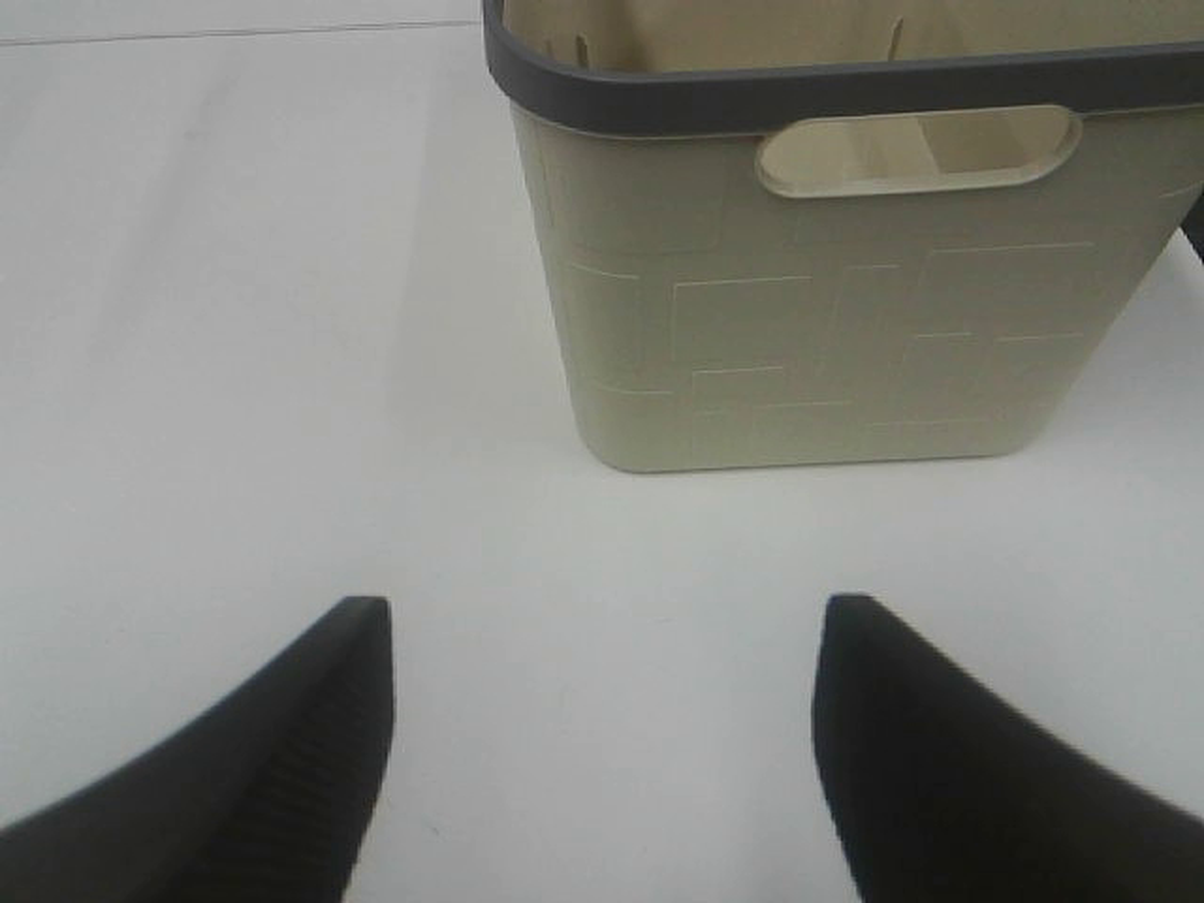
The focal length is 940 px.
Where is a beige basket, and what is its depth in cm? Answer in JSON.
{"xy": [828, 264], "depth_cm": 30.9}
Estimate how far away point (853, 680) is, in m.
0.106
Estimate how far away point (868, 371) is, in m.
0.357
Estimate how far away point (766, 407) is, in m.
0.375
